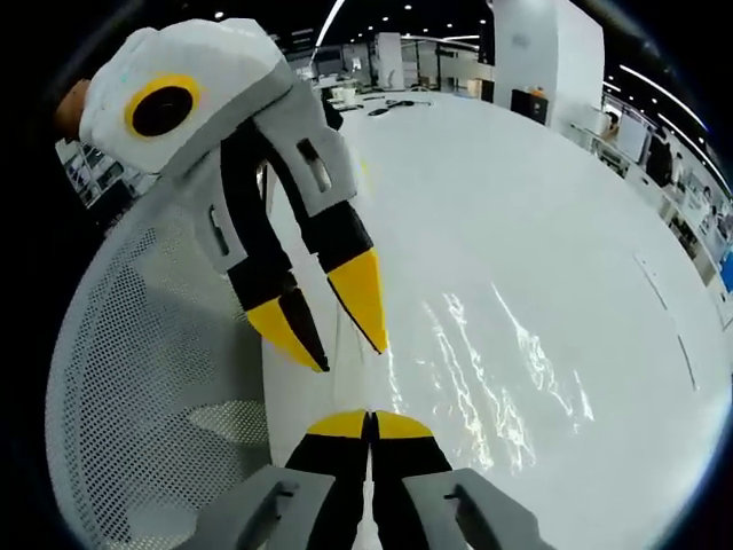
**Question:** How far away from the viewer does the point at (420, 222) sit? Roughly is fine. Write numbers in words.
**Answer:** twenty-eight centimetres

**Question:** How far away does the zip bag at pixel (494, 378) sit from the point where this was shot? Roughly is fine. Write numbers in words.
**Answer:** seventeen centimetres

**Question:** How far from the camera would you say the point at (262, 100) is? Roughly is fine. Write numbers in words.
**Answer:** seven centimetres

